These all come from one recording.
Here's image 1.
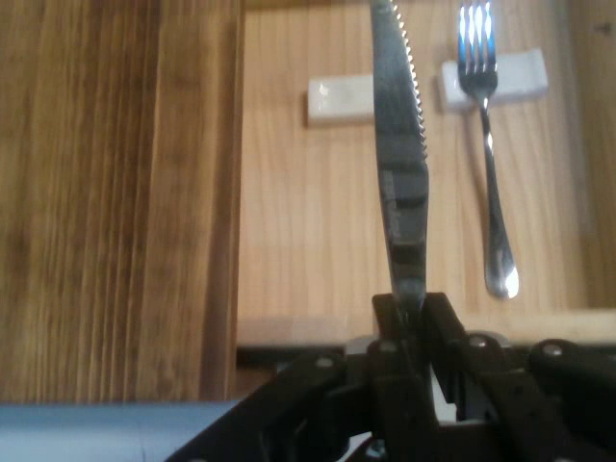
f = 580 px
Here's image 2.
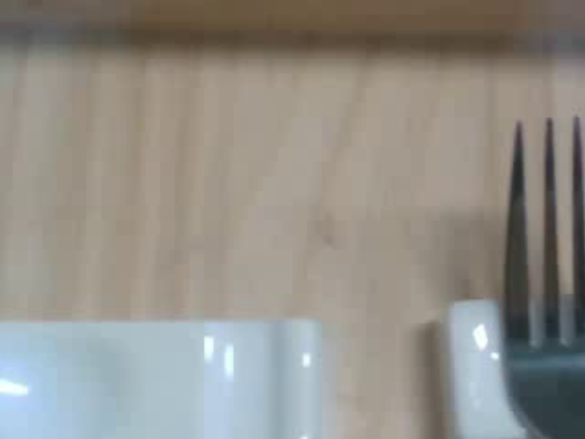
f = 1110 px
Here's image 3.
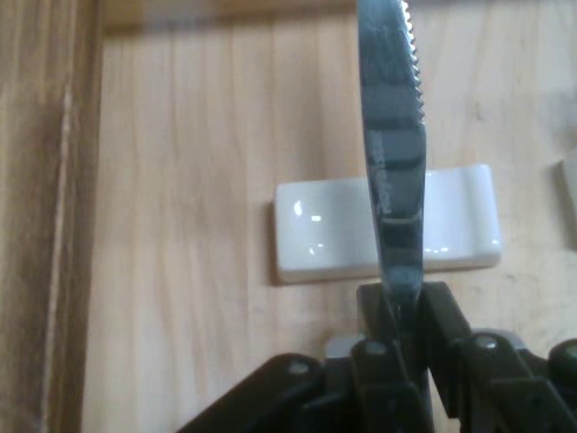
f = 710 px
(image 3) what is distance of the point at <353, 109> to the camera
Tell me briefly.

I'd estimate 10.2 inches.

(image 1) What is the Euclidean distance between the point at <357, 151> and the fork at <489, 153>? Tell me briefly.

~3.8 inches

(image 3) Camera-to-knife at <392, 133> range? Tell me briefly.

I'd estimate 6.5 inches.

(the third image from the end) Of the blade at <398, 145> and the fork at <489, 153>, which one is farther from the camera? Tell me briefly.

The fork, by depth.

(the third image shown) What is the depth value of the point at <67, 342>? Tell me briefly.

5.8 inches, roughly.

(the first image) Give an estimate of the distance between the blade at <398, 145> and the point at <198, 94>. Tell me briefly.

Estimated: 8.4 inches.

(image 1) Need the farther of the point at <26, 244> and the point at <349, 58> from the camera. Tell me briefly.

The point at <349, 58> is the farther one.

